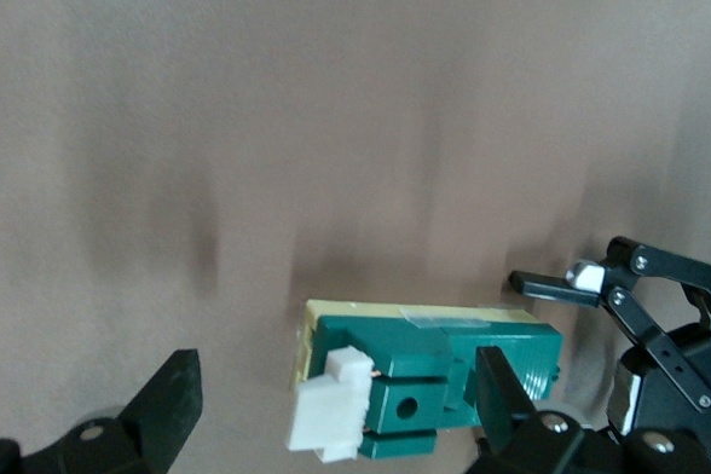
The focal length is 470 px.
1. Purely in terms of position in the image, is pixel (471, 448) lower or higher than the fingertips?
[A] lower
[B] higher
A
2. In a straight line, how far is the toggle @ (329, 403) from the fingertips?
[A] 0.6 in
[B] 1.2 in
A
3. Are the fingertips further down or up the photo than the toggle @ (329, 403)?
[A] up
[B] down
A
